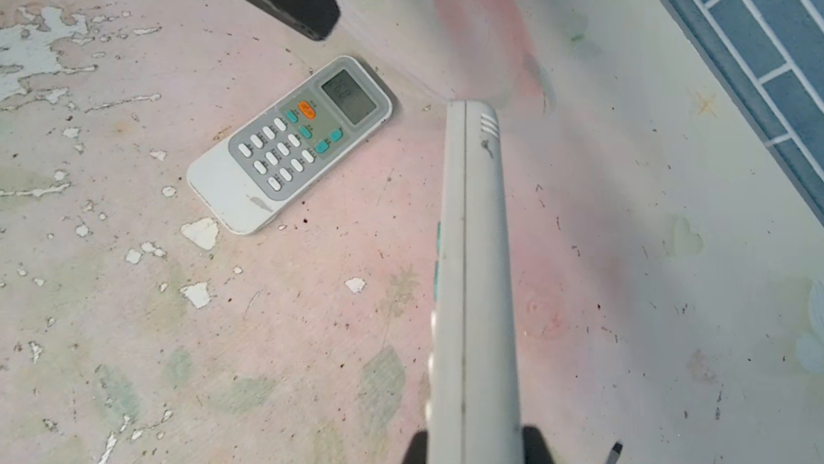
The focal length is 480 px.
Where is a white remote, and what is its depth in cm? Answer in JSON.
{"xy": [289, 146], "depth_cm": 32.1}
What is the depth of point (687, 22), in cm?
53.0
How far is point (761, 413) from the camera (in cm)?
41.4
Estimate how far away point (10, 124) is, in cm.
28.5
